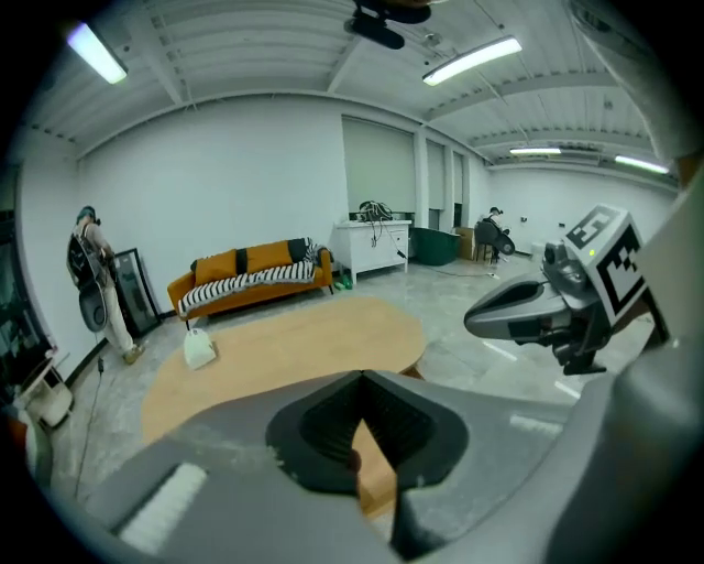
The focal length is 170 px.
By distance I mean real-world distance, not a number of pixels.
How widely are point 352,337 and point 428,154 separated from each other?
11.969 feet

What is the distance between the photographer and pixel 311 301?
5.929 feet

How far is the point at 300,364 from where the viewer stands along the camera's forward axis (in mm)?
451

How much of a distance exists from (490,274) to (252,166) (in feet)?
12.02

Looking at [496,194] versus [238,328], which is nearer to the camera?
[238,328]

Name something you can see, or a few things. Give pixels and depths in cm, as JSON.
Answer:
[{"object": "orange sofa", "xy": [254, 275], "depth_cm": 151.7}]

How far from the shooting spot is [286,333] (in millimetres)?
591

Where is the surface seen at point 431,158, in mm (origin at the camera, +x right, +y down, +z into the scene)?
(1467, -2522, 2602)

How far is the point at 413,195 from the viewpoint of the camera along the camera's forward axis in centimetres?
275.7

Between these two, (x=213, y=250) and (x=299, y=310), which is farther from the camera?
(x=213, y=250)

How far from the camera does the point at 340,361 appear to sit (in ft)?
1.50

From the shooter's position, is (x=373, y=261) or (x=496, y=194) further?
(x=496, y=194)

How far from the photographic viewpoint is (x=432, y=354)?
3.314 ft

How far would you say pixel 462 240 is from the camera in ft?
9.83

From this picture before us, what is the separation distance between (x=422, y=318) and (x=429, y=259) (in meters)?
1.69

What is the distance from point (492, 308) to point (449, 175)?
3977 mm

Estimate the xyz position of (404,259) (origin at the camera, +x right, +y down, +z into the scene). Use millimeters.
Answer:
(718, -412, 2432)

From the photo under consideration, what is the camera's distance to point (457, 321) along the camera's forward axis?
1313 mm
